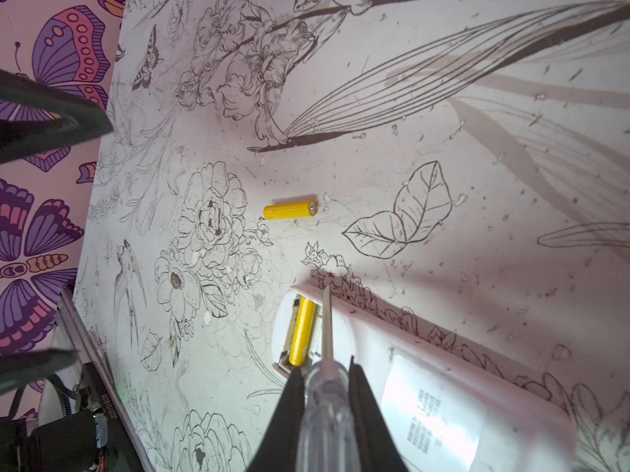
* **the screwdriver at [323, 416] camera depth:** 71 millimetres
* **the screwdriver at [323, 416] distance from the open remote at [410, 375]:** 70 millimetres
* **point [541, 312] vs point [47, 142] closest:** Point [541, 312]
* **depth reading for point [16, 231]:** 475 millimetres
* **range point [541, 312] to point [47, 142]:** 236 millimetres
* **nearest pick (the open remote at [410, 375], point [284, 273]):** The open remote at [410, 375]
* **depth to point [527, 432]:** 101 millimetres
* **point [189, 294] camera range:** 272 millimetres
